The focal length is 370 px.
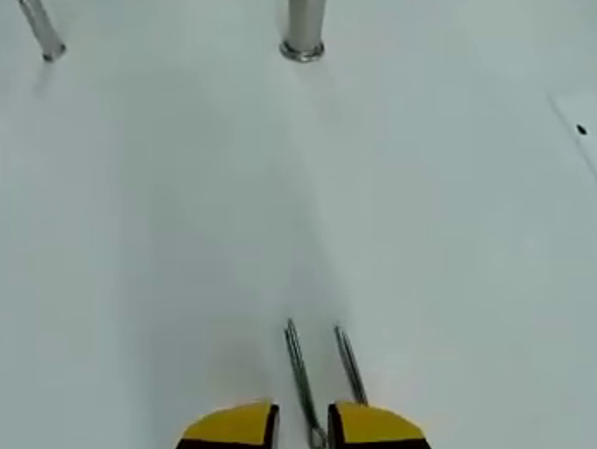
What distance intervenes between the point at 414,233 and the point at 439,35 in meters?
0.169

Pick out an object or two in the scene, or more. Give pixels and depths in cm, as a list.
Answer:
- thin cotter pin [301,368]: 13.1 cm

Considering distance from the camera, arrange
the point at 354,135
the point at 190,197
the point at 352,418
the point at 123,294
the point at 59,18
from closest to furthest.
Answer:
the point at 352,418 → the point at 123,294 → the point at 190,197 → the point at 354,135 → the point at 59,18

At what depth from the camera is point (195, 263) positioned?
146mm

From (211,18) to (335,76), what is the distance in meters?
0.100

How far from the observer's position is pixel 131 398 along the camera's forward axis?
12.0cm

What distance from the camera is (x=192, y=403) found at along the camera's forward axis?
0.400 feet

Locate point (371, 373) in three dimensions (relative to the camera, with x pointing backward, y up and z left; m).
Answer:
(-0.132, -0.058, -0.029)

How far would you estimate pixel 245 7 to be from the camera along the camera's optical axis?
0.737ft

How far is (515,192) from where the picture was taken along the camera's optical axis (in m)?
0.176

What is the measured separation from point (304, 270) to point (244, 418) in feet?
0.222

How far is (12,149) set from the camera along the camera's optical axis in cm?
16.4

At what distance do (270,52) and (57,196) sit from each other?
144mm

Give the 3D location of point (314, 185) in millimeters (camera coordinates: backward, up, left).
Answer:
(-165, 18, -8)

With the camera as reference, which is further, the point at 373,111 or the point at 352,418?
the point at 373,111

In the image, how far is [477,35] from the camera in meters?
0.239

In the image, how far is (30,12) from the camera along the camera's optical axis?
0.158 metres

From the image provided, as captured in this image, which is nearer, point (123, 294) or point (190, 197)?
point (123, 294)
